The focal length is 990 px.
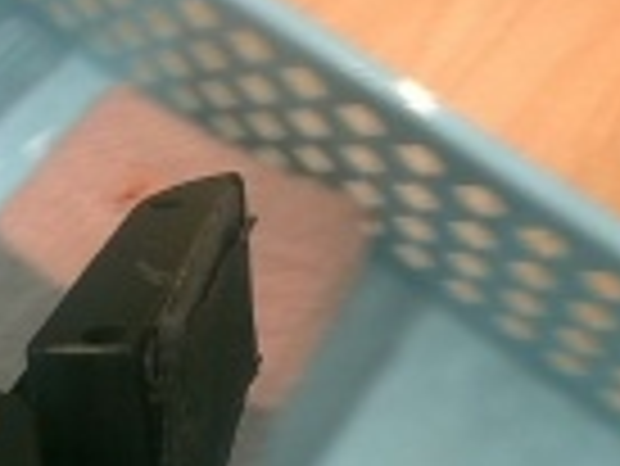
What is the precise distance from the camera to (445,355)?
0.251 meters

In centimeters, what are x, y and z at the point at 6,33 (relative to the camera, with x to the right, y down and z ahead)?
(-8.8, -5.8, 30.3)

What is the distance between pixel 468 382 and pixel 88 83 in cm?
14.2

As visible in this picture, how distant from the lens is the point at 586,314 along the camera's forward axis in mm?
198

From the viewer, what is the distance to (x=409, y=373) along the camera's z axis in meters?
0.251

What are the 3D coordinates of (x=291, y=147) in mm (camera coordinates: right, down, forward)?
(-4, -21, 240)

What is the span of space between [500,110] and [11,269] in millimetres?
139

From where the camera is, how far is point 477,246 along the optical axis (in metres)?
0.210

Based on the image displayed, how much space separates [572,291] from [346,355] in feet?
0.251

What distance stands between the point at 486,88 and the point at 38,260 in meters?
0.135

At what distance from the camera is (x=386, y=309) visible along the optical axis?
0.258 metres

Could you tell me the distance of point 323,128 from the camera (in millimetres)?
221

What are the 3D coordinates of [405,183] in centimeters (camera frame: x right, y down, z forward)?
(2.1, -1.1, 21.2)

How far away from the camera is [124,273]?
0.293 ft

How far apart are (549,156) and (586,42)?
0.040 meters

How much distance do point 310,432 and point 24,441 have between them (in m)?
0.179

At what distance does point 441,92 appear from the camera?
0.286 metres

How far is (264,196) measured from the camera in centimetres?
23.3
